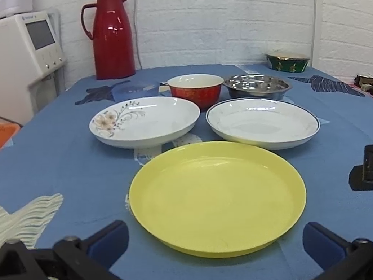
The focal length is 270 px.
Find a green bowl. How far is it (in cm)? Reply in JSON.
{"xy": [288, 60], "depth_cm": 81.9}
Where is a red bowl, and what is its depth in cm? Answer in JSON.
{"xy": [196, 90], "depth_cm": 46.3}
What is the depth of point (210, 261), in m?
0.214
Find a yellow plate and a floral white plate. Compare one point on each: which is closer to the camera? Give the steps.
Yellow plate: pixel (217, 197), depth ≈ 28.6 cm
Floral white plate: pixel (145, 122), depth ≈ 45.2 cm
Compare the depths: 28.6 < 45.2
Closer to the camera: yellow plate
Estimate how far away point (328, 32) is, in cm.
93.9
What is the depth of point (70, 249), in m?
0.081
